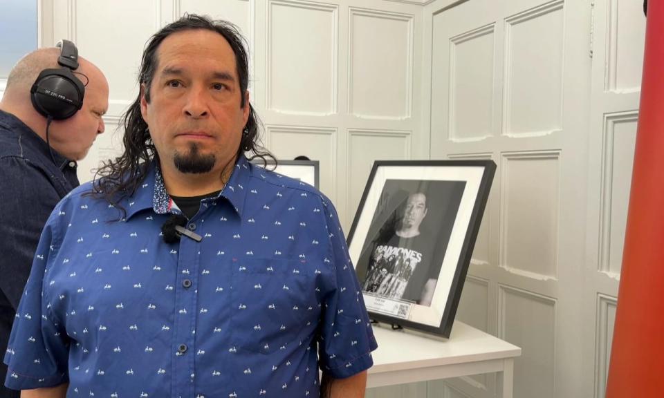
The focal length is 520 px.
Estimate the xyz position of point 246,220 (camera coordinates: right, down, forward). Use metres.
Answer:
(-0.17, 0.04, 1.00)

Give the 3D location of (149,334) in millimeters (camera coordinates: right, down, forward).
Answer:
(-321, 238, 906)

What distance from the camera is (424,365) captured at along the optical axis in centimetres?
145

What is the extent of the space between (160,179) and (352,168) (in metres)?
1.43

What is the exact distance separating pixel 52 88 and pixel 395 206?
1.15m

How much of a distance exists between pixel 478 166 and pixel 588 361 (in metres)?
0.72

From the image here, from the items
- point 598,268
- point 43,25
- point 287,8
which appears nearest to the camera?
point 598,268

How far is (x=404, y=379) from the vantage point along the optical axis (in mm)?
1453

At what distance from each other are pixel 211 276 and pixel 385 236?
1.00 metres

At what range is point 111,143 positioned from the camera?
2.03 metres

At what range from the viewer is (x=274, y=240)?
99 centimetres

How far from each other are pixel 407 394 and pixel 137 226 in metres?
1.84

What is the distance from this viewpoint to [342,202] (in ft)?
7.83

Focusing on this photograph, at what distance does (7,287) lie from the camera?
118 cm

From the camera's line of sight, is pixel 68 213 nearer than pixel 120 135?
Yes

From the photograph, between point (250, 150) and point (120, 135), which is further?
point (120, 135)

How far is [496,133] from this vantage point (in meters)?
2.05

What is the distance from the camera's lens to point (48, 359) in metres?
0.98

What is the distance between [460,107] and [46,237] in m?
1.77

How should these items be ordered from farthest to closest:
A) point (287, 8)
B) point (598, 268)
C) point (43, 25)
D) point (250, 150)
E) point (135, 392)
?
point (287, 8), point (43, 25), point (598, 268), point (250, 150), point (135, 392)

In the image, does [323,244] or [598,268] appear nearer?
[323,244]

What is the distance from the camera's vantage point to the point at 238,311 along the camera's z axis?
0.93 metres

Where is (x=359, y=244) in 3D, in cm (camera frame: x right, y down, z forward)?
(10, 17, 194)
